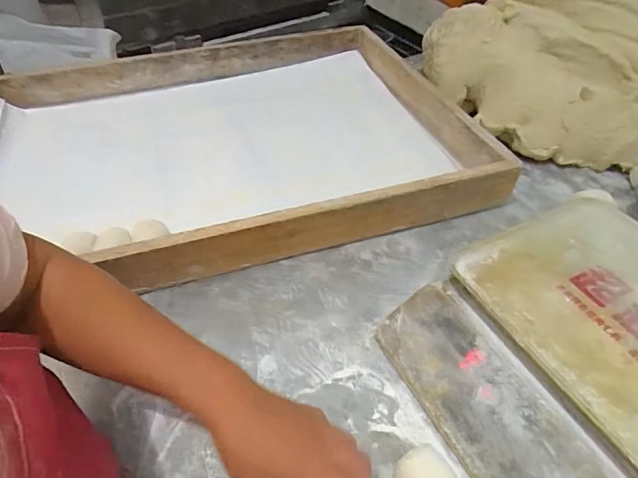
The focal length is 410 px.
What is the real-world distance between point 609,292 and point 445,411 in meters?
0.201

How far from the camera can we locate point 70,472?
28.0 centimetres

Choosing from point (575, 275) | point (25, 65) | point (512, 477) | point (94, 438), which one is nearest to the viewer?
point (94, 438)

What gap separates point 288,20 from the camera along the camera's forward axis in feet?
5.971

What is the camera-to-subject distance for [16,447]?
210 millimetres

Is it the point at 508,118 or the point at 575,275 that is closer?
the point at 575,275

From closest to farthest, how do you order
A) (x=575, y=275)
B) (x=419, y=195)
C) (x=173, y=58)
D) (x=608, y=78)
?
(x=575, y=275)
(x=419, y=195)
(x=608, y=78)
(x=173, y=58)

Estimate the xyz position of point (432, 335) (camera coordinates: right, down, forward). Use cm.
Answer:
(11.8, 10.1, 44.7)

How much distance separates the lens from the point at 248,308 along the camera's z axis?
1.672 ft

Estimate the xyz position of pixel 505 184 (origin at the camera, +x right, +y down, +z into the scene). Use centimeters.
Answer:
(26.0, -7.8, 59.8)

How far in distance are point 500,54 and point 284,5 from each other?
130.0 cm

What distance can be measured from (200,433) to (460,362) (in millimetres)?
267

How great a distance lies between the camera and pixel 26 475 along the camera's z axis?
0.693 ft

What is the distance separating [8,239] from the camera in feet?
0.943

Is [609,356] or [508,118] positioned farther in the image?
[508,118]

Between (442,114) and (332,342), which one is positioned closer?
(332,342)

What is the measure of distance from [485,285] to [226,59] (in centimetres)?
72.1

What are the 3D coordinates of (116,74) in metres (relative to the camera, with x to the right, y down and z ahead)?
(-0.417, -0.339, 0.803)

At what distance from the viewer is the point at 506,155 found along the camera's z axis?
0.607 m

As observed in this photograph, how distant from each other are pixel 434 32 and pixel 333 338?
65.6 cm

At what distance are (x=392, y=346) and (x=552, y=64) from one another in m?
0.546

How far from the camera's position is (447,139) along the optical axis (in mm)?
764

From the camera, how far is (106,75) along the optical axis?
31.17 inches
